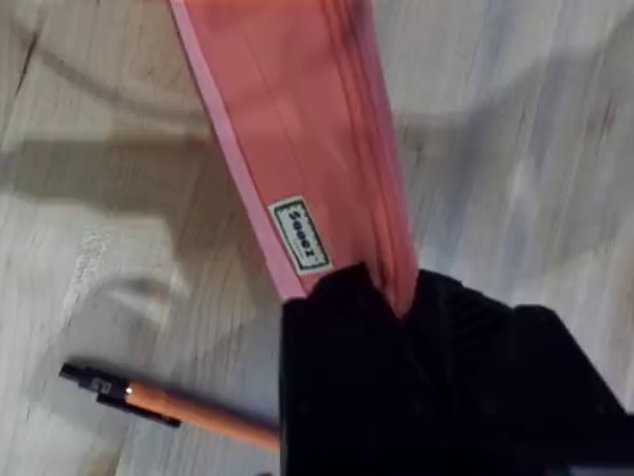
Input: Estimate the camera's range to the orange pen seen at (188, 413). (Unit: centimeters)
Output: around 23.7 centimeters
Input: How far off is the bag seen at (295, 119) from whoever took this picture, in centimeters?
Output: around 18.8 centimeters
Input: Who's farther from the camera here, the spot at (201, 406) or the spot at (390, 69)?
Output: the spot at (390, 69)
